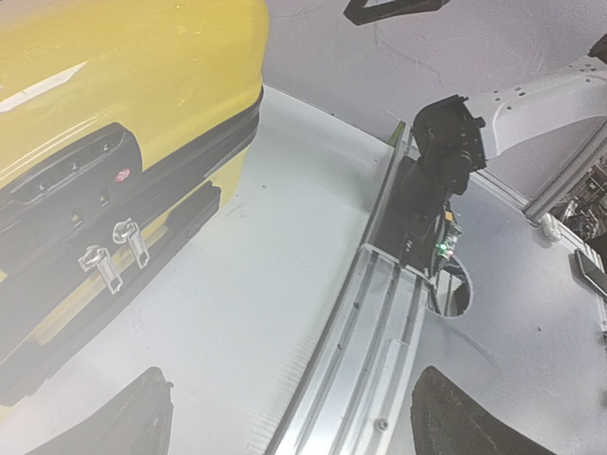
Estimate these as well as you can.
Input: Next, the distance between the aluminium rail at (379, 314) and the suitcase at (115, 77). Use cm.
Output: Around 29.1 cm.
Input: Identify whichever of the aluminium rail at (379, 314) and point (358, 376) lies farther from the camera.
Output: The aluminium rail at (379, 314).
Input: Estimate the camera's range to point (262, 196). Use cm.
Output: Roughly 37.3 cm from the viewpoint.
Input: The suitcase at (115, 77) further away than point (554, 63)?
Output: No
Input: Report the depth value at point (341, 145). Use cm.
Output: Somewhere near 48.3 cm.
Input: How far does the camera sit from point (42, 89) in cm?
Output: Maybe 8.9 cm.
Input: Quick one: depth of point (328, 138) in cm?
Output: 48.5 cm or so.
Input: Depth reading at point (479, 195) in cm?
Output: About 49.2 cm.
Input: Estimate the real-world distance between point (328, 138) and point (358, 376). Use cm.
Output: approx 34.7 cm
